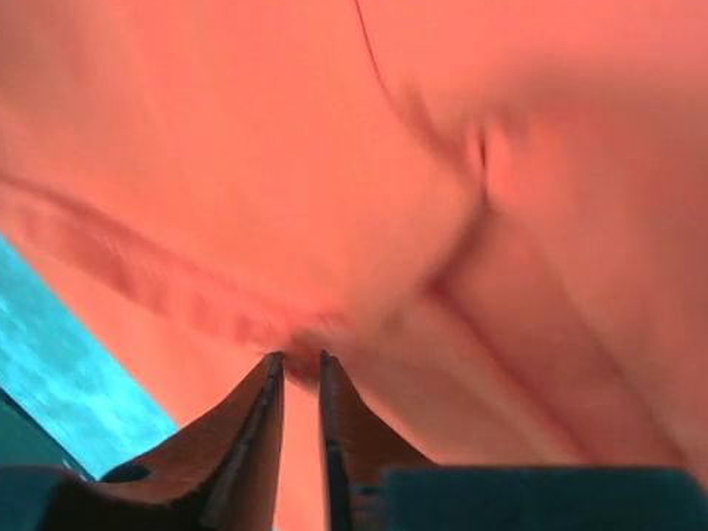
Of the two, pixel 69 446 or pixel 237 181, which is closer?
pixel 237 181

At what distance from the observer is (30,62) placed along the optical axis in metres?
0.149

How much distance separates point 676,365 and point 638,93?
0.199 ft

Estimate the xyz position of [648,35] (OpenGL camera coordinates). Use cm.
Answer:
(4.9, 3.9, -10.1)

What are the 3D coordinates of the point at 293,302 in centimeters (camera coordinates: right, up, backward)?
(-1.6, -1.0, -15.2)

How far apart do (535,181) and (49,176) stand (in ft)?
0.440

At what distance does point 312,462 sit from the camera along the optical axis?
0.183 metres

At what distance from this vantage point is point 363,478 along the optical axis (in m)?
0.071

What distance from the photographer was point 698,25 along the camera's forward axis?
3.91 inches

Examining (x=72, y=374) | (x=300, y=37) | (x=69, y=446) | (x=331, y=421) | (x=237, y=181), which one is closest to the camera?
(x=331, y=421)

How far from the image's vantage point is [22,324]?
0.724 feet

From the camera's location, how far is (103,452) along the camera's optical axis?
243 millimetres

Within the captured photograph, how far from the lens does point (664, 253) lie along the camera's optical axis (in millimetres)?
117

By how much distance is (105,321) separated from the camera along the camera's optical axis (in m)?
0.188

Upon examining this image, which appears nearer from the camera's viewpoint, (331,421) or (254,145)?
(331,421)

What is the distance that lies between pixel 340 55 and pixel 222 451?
0.263 ft

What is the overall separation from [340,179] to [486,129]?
0.110 ft

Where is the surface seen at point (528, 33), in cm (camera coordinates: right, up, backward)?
(3.1, 4.1, -10.6)

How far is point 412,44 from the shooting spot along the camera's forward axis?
0.113 meters

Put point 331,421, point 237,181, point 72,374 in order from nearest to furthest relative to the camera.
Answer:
point 331,421, point 237,181, point 72,374
